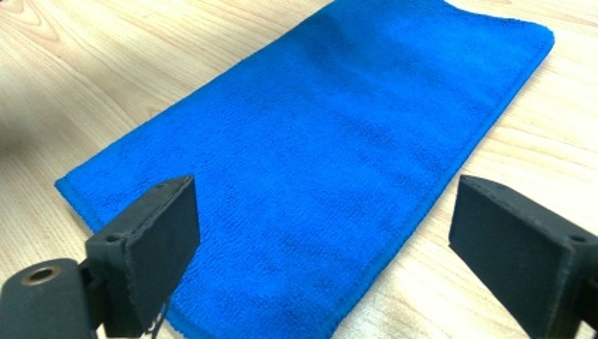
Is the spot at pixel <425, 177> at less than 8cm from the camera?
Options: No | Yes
No
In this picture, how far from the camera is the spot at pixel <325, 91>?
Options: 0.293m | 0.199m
0.199m
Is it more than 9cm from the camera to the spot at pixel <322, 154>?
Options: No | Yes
Yes
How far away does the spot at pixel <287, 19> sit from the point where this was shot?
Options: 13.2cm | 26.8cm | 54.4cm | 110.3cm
26.8cm
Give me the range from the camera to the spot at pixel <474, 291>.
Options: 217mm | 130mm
130mm
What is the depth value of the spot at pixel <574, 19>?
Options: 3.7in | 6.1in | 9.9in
9.9in
